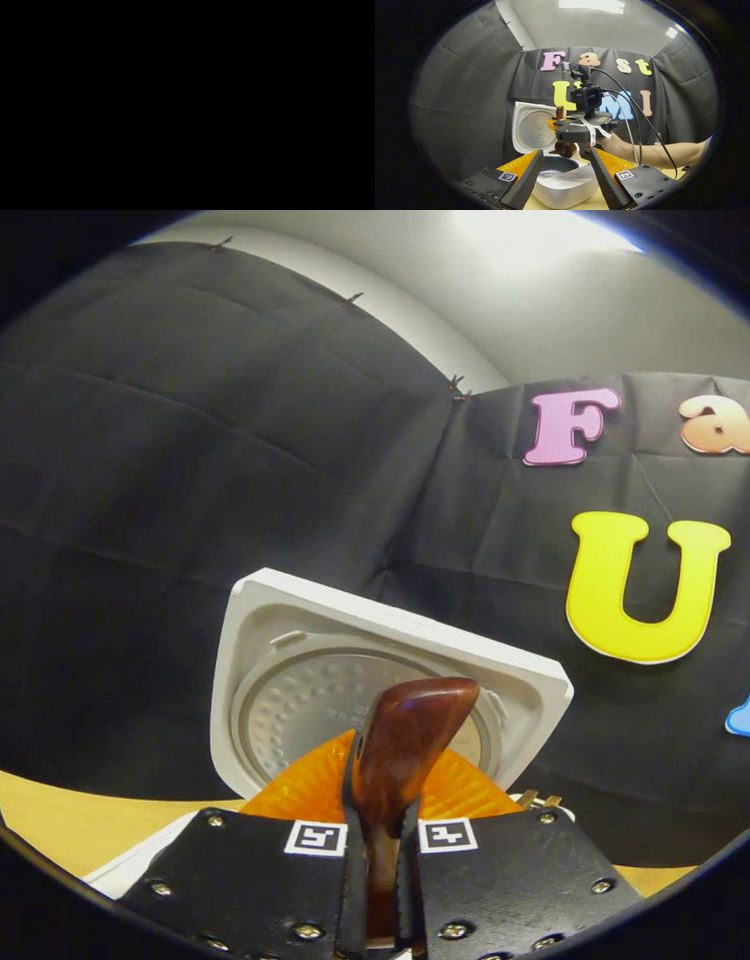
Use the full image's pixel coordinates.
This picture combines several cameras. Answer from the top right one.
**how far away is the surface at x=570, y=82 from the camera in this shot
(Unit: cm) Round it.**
99 cm

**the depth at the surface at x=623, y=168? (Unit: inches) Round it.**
3 in

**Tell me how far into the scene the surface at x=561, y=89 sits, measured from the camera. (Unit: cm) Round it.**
97 cm

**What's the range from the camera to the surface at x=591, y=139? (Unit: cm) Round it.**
17 cm

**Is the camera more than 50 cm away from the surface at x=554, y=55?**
yes

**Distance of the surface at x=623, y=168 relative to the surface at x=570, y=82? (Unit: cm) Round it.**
97 cm

